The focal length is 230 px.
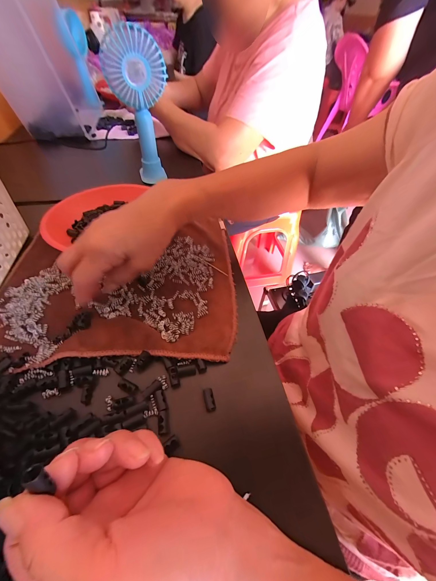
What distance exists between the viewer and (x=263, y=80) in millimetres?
525

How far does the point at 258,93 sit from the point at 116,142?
16.36 inches

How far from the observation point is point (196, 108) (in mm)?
889

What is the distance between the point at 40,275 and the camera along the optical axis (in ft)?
1.004

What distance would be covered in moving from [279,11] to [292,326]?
78.8 centimetres

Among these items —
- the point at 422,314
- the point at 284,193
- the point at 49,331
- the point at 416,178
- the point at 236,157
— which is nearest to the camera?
the point at 422,314

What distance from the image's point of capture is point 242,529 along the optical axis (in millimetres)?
123

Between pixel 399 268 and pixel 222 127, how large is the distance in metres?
0.516

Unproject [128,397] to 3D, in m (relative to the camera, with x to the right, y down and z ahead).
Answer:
(-0.084, 0.101, 0.217)

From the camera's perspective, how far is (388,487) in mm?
160

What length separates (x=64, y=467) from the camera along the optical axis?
0.124 meters

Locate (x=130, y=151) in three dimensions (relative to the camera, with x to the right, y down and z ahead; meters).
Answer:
(-0.270, -0.431, 0.714)

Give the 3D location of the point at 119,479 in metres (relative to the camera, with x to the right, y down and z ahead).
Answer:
(-0.062, 0.120, 0.146)

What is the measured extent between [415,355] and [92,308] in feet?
1.024

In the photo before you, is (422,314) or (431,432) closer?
(431,432)

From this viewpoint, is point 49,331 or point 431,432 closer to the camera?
point 431,432

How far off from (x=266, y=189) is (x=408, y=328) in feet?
0.701

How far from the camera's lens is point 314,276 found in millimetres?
862

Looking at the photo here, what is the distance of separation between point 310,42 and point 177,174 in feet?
1.474

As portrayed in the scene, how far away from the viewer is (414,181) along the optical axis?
187 millimetres

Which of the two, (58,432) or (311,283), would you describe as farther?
(311,283)

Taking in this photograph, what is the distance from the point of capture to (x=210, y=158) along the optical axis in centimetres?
57.9

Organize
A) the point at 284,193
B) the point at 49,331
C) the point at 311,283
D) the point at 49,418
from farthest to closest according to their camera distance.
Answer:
the point at 311,283 → the point at 284,193 → the point at 49,331 → the point at 49,418
